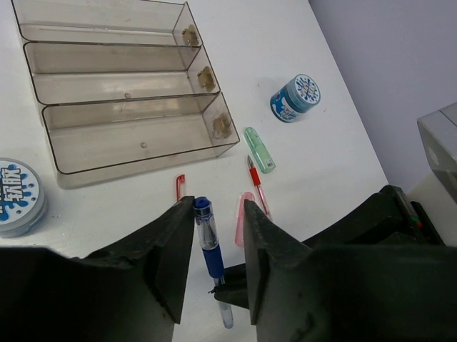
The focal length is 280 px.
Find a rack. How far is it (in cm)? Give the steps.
Position in the image: (136, 167)
Opposite edges: (36, 97), (207, 56)
Span in the image = sqrt((207 - 36)^2 + (97 - 56)^2) = 176 px
Physical span: about 23.3 cm
Distance = focal length * physical span / span in the image = 280 * 23.3 / 176 = 37.1 cm
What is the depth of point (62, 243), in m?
0.308
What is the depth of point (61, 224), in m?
0.313
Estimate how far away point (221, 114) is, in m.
0.413
